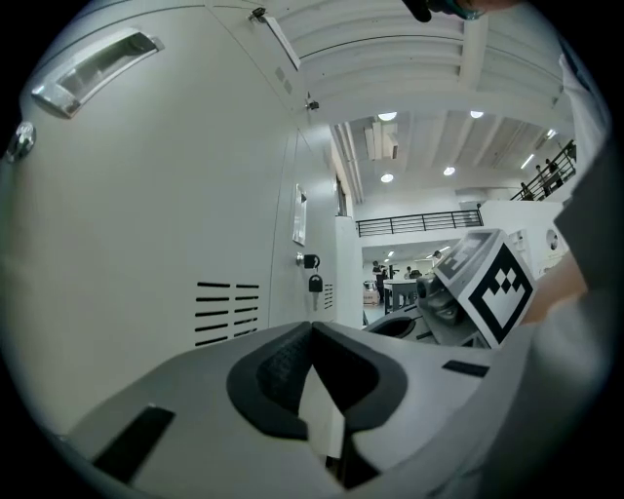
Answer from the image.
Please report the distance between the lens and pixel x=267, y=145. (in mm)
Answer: Roughly 172 millimeters from the viewpoint.
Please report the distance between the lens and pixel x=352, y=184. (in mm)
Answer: Roughly 5663 millimeters from the viewpoint.
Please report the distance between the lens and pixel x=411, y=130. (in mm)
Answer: Roughly 3352 millimeters from the viewpoint.
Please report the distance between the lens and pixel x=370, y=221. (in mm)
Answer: Roughly 6377 millimeters from the viewpoint.
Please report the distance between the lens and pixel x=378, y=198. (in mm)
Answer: Roughly 6306 millimeters from the viewpoint.
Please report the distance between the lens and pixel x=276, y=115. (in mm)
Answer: Roughly 193 millimeters from the viewpoint.
